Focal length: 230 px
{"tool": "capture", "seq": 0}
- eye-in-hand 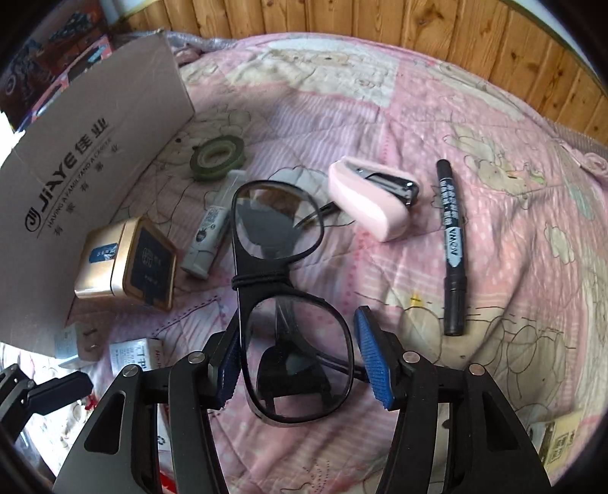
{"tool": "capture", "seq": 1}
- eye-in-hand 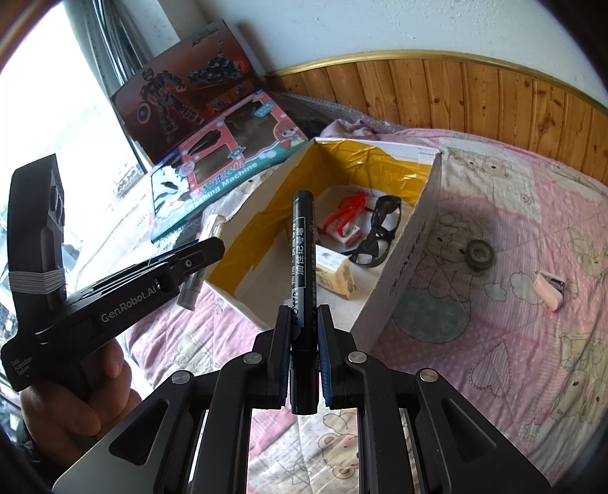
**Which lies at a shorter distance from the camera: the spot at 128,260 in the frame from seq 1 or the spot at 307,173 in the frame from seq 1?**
The spot at 307,173 in the frame from seq 1.

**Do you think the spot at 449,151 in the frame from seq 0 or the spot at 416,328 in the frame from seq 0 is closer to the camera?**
The spot at 416,328 in the frame from seq 0.

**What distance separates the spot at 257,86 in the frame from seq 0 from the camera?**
About 23.7 centimetres.

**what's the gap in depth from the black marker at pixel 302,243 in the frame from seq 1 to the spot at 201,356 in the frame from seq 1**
About 18.8 centimetres.

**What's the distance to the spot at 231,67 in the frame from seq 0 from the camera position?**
About 28.3 centimetres.

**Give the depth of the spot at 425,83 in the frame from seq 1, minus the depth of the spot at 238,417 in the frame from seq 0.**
29.3 centimetres.

